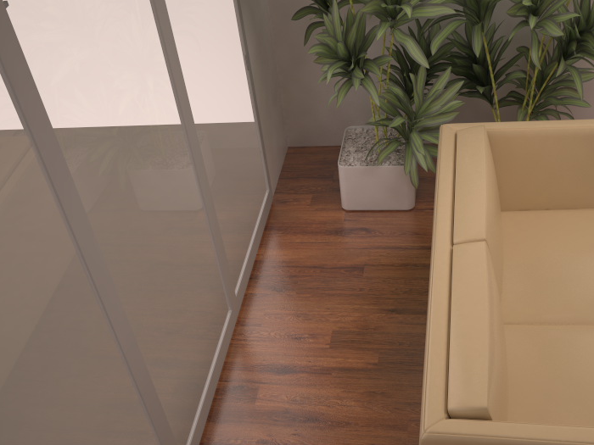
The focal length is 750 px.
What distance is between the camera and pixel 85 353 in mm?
2217

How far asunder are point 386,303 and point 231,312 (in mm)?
794

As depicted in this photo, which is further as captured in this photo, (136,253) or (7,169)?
(136,253)

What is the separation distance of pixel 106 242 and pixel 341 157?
2.26 meters

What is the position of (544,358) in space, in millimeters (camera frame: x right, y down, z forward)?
(957, 529, 2908)

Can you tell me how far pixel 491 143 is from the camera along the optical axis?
354 centimetres

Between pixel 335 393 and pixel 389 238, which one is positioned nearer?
pixel 335 393

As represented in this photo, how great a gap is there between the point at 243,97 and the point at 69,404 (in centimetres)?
224

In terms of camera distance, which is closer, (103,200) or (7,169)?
(7,169)

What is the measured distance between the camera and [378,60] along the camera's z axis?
388 cm

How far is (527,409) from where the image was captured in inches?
108

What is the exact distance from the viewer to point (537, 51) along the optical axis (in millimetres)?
3576

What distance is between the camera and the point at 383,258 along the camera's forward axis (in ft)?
13.5

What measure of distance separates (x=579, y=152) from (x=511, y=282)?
2.26 feet

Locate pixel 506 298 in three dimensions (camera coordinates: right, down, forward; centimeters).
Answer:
(89, 33, 321)

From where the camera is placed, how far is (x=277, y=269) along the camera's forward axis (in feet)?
13.6

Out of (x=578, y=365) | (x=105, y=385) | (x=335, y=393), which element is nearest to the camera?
(x=105, y=385)

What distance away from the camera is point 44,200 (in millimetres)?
2018

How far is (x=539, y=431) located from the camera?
7.23ft

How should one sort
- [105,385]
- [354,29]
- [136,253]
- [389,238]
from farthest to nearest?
[389,238]
[354,29]
[136,253]
[105,385]

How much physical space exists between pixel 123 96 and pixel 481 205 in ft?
4.69

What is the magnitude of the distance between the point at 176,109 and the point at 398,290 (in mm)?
1551

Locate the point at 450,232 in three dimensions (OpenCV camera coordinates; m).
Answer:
(0.59, 0.04, 2.98)
